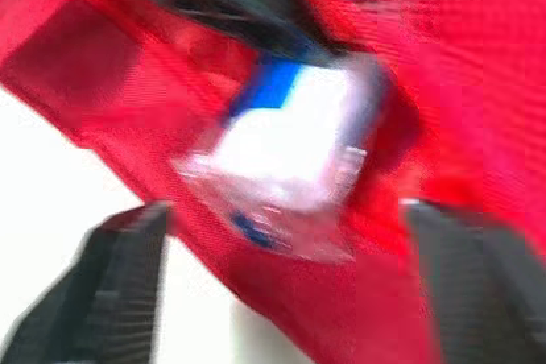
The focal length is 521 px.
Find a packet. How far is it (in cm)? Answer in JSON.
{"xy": [289, 145], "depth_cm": 11.4}
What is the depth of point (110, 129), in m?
0.16
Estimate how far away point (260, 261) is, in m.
0.14
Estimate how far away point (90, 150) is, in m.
0.16
